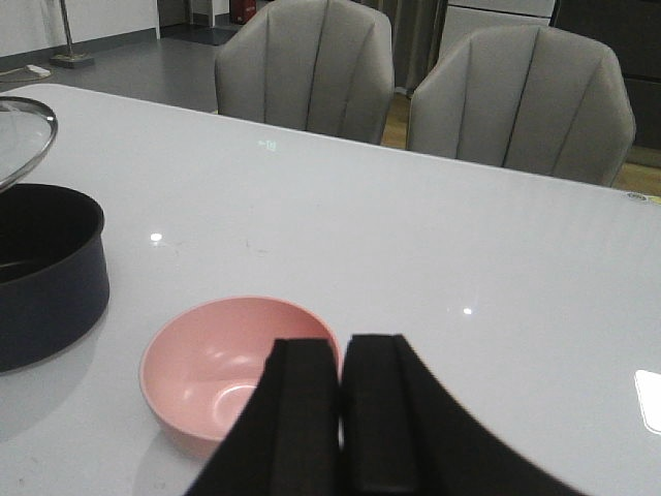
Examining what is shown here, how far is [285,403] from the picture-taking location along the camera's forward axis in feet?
0.279

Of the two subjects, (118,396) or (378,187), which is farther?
(378,187)

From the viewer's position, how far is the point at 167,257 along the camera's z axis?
1.797ft

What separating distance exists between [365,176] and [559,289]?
329 millimetres

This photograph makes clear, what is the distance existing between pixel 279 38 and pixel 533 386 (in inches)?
45.70

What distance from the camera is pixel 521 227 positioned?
2.176 ft

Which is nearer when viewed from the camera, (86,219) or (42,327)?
(42,327)

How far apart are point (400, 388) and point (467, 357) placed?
0.383 metres

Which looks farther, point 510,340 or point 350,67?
point 350,67

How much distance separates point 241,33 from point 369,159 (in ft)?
2.292

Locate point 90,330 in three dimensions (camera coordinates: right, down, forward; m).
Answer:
(-0.206, 0.082, 0.444)

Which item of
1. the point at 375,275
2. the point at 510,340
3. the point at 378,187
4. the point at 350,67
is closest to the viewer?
the point at 510,340

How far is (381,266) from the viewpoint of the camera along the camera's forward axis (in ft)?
1.853

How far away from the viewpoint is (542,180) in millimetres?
801

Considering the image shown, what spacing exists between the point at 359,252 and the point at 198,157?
345 mm

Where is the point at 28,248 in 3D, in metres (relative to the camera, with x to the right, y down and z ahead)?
(-0.297, 0.012, 0.510)

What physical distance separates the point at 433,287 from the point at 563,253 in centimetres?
19.2

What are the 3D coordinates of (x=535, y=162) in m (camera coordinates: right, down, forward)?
(0.490, -0.173, 1.206)

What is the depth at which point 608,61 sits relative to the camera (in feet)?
3.647

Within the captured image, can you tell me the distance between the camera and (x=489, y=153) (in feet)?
4.104

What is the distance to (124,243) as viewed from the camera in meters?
0.566

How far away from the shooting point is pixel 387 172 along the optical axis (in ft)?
2.604

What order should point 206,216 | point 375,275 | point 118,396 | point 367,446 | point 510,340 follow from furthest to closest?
point 206,216
point 375,275
point 510,340
point 118,396
point 367,446
